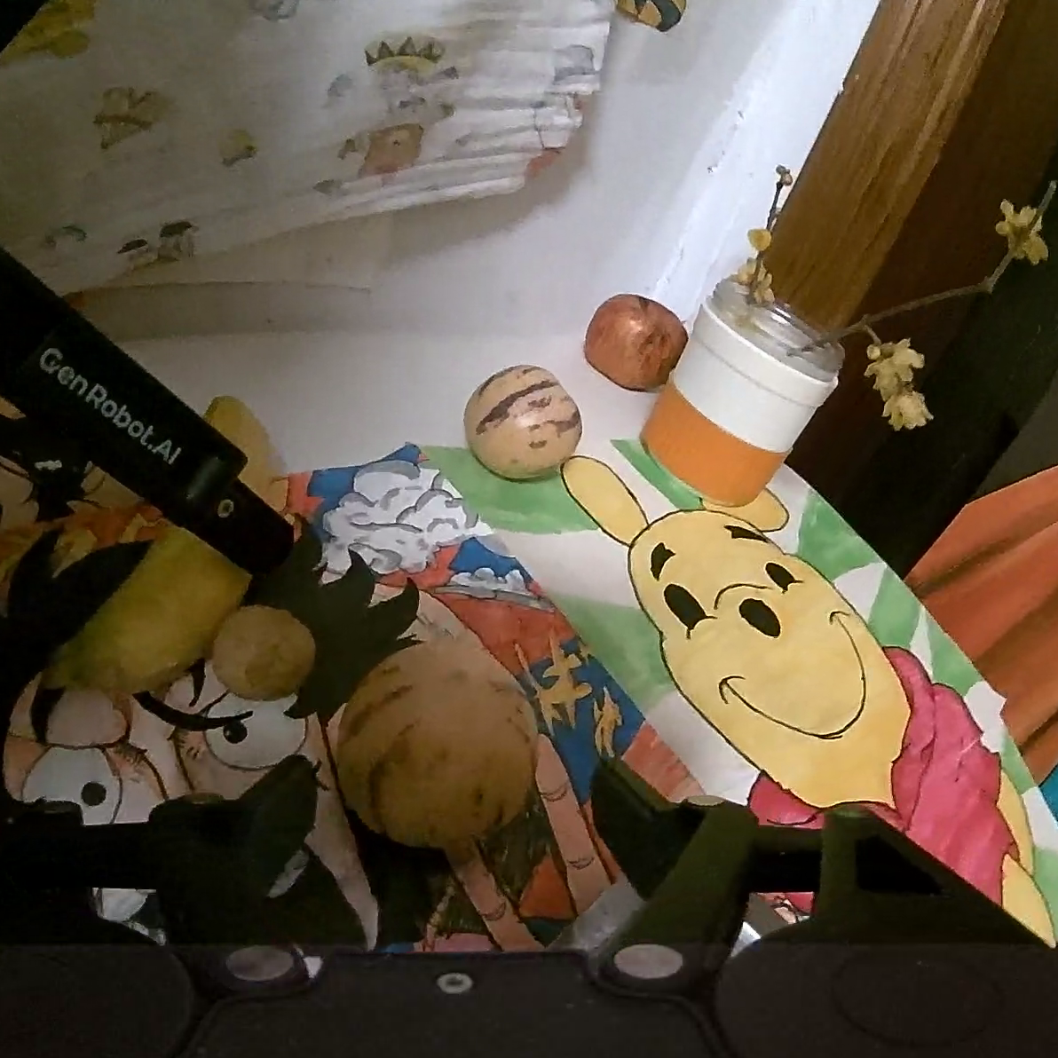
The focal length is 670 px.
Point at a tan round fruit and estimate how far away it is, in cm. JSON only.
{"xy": [438, 746], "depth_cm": 14.7}
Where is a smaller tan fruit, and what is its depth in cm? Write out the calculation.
Location: (264, 651)
Edge pixels: (218, 632), (306, 676)
Apparent size = √((306 - 218)² + (676 - 632)²) = 98 px
Physical size ≈ 2.8 cm
Depth = focal length · physical size / apparent size = 670 · 2.8 / 98 = 19.1 cm
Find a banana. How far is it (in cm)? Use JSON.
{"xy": [156, 613], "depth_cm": 16.5}
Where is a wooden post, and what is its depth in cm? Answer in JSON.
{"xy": [891, 152], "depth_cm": 25.6}
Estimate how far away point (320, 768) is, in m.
0.180
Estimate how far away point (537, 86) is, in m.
0.252
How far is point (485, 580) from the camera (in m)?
0.241
